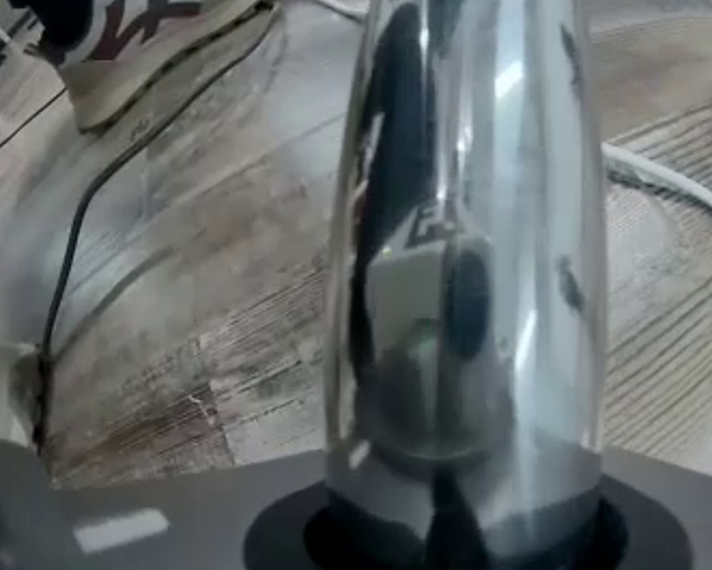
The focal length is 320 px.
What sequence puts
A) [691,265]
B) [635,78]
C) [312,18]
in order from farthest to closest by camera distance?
1. [312,18]
2. [635,78]
3. [691,265]

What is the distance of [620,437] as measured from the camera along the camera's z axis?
10.5 cm

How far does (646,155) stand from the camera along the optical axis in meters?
0.130

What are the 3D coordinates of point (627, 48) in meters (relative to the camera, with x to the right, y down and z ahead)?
(0.188, -0.188, 0.154)

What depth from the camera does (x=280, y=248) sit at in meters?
0.187

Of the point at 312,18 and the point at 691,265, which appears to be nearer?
the point at 691,265

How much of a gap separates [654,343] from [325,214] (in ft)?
0.609

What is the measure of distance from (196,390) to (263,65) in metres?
0.242

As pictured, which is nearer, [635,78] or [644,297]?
[644,297]

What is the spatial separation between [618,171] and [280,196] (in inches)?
7.78

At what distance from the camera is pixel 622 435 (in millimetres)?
105

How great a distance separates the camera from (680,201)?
0.385 ft

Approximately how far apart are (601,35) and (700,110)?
0.330 ft

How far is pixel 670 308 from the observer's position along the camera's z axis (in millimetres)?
109

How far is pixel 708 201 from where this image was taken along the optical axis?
10.9 cm

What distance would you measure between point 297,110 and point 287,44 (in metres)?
0.094

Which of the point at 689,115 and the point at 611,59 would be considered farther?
the point at 611,59

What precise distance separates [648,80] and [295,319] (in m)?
0.280

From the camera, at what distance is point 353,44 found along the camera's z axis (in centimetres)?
22.9

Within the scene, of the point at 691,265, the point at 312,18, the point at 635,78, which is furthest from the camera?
the point at 312,18

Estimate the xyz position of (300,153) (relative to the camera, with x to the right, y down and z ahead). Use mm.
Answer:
(-38, -81, 204)

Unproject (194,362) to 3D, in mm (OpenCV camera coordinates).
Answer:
(-92, 42, 187)

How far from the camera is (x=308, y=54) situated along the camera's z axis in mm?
238
